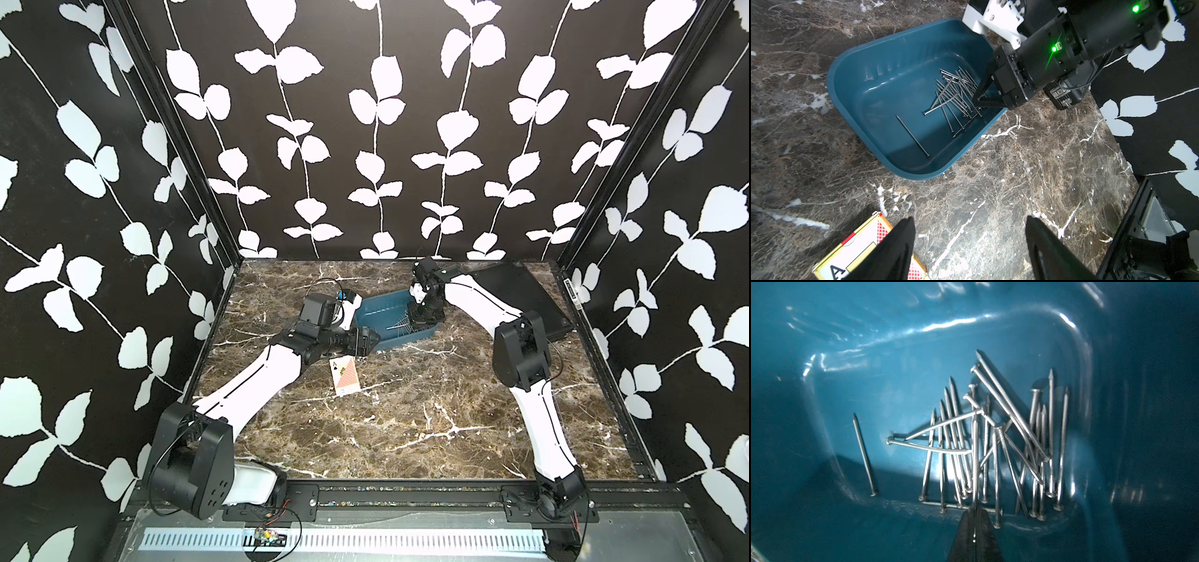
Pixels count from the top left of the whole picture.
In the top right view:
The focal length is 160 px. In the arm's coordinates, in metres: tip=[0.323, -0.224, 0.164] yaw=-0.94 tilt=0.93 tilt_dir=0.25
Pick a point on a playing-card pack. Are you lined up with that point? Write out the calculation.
Playing-card pack: pixel (860, 247)
Where the gripper would land, going straight down: (924, 212)
Offset right in the image ≈ -0.067 m
Offset up in the image ≈ -0.029 m
Image right, in the arm's axes = (cos(yaw), sin(yaw)) = (cos(-0.94), sin(-0.94)) = (0.590, -0.808)
Image up, in the arm's axes = (-sin(yaw), cos(yaw)) = (0.808, 0.590)
Move = offset right * image right + offset up * image up = -0.067 * (0.590, -0.808) + (-0.029) * (0.808, 0.590) = (-0.063, 0.037) m
Target = tip + move = (0.323, -0.224) + (-0.063, 0.037) = (0.260, -0.187) m
Length of the move = sqrt((-0.063)^2 + 0.037^2) = 0.073 m
Lined up (within 0.02 m)? 0.073 >= 0.02, so no
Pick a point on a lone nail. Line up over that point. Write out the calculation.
Lone nail: pixel (912, 135)
Where the gripper would land, going straight down: (924, 212)
Offset right in the image ≈ -0.030 m
Offset up in the image ≈ 0.098 m
Image right, in the arm's axes = (cos(yaw), sin(yaw)) = (cos(-0.94), sin(-0.94)) = (0.590, -0.808)
Image up, in the arm's axes = (-sin(yaw), cos(yaw)) = (0.808, 0.590)
Move = offset right * image right + offset up * image up = -0.030 * (0.590, -0.808) + 0.098 * (0.808, 0.590) = (0.061, 0.082) m
Target = tip + move = (0.323, -0.224) + (0.061, 0.082) = (0.384, -0.142) m
Length of the move = sqrt(0.061^2 + 0.082^2) = 0.102 m
Lined up to begin with (within 0.02 m)? 0.102 >= 0.02, so no
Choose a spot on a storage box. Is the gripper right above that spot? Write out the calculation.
Storage box: pixel (855, 80)
Where the gripper would land, going straight down: (924, 212)
Offset right in the image ≈ -0.106 m
Offset up in the image ≈ 0.146 m
Image right, in the arm's axes = (cos(yaw), sin(yaw)) = (cos(-0.94), sin(-0.94)) = (0.590, -0.808)
Image up, in the arm's axes = (-sin(yaw), cos(yaw)) = (0.808, 0.590)
Move = offset right * image right + offset up * image up = -0.106 * (0.590, -0.808) + 0.146 * (0.808, 0.590) = (0.055, 0.172) m
Target = tip + move = (0.323, -0.224) + (0.055, 0.172) = (0.378, -0.052) m
Length of the move = sqrt(0.055^2 + 0.172^2) = 0.181 m
Lined up (within 0.02 m)? 0.181 >= 0.02, so no
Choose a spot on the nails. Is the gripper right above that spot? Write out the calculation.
Nails: pixel (957, 96)
Where the gripper would land, going straight down: (924, 212)
Offset right in the image ≈ 0.039 m
Offset up in the image ≈ 0.181 m
Image right, in the arm's axes = (cos(yaw), sin(yaw)) = (cos(-0.94), sin(-0.94)) = (0.590, -0.808)
Image up, in the arm's axes = (-sin(yaw), cos(yaw)) = (0.808, 0.590)
Move = offset right * image right + offset up * image up = 0.039 * (0.590, -0.808) + 0.181 * (0.808, 0.590) = (0.169, 0.075) m
Target = tip + move = (0.323, -0.224) + (0.169, 0.075) = (0.492, -0.149) m
Length of the move = sqrt(0.169^2 + 0.075^2) = 0.185 m
Lined up (within 0.02 m)? 0.185 >= 0.02, so no
